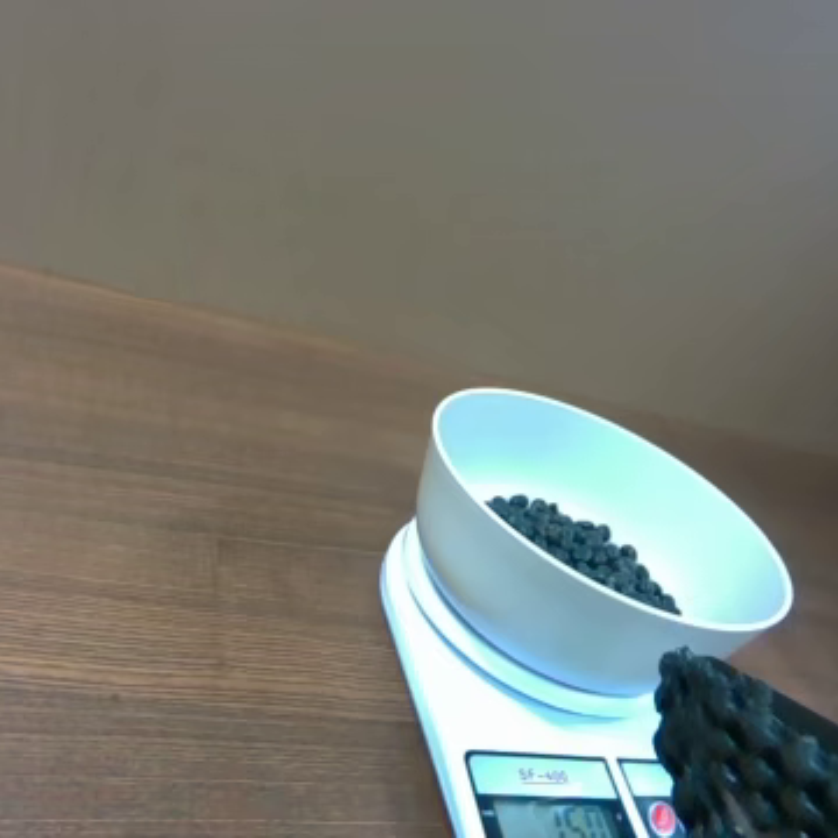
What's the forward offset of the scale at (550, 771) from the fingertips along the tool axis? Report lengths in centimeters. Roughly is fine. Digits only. 13
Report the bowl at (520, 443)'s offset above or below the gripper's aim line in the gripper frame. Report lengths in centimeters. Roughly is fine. down by 12
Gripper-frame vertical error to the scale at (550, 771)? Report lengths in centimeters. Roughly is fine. down by 18
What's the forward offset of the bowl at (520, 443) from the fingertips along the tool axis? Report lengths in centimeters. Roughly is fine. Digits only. 29
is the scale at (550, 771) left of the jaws no
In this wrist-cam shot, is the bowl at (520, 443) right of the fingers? yes
